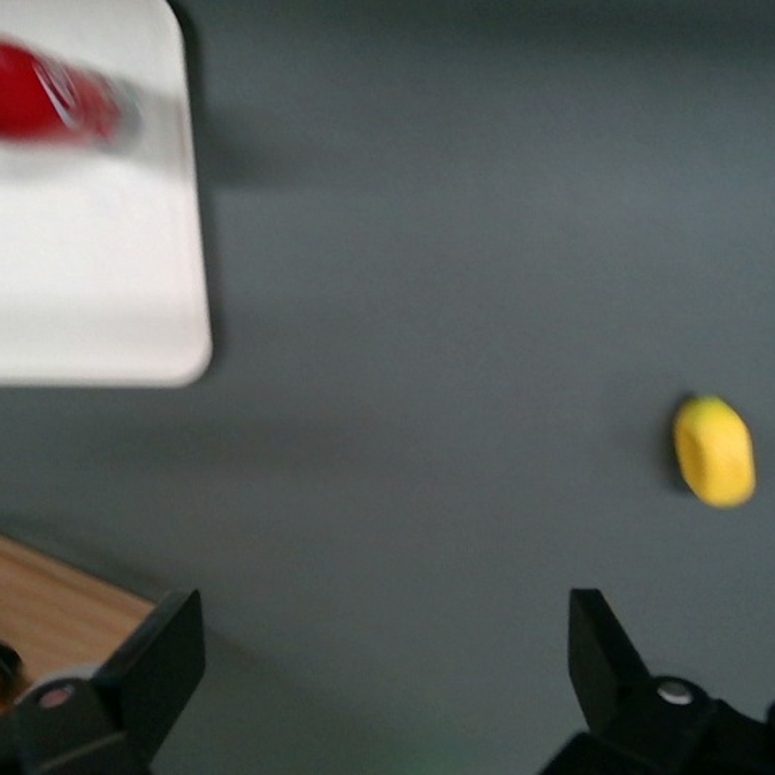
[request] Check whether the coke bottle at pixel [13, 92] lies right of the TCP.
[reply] No.
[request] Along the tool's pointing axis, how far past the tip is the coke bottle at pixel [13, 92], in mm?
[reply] Around 163 millimetres.
